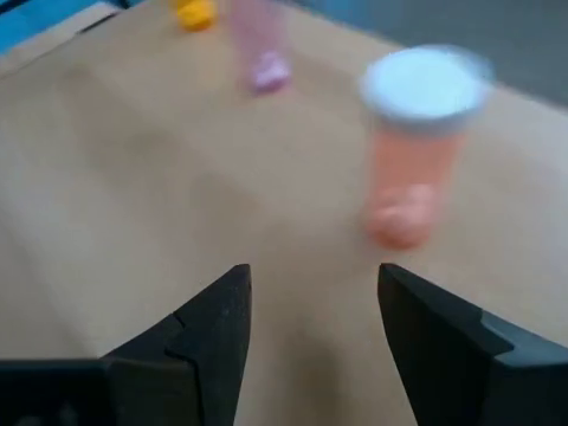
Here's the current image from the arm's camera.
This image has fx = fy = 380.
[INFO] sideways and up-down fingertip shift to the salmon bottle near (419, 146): right: 0.02 m; up: 0.04 m
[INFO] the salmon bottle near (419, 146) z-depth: 0.09 m
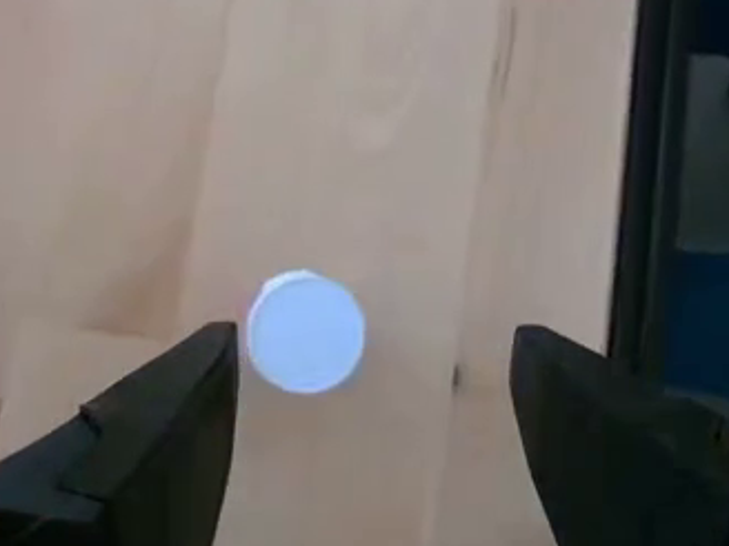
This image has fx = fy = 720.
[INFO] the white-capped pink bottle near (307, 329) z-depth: 0.16 m
